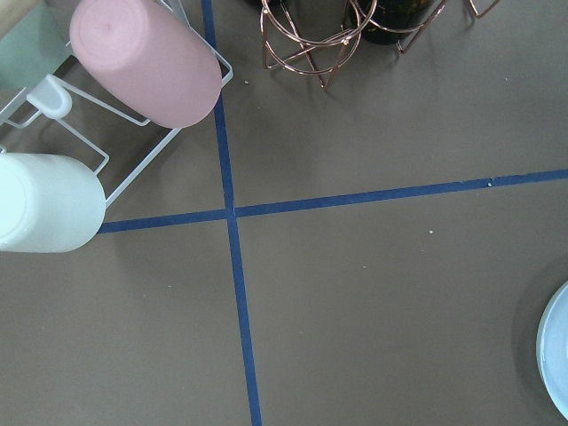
Operator: Seen from the camera, which is farther off, the spot at (282, 52) or the spot at (56, 106)? Answer in JSON.
Robot: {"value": "spot at (282, 52)"}
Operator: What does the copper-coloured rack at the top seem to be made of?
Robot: Metal wire.
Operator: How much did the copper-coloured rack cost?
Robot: The photo can't show its price.
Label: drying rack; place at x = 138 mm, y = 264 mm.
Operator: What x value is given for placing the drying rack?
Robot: 138 mm.
Operator: If I'm looking through this camera, how far away is the pink cup at (146, 58)? Measure in cm. Answer in JSON.
Robot: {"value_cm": 25.3}
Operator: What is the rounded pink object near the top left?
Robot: It looks like a pink cup lying on its side in a rack.
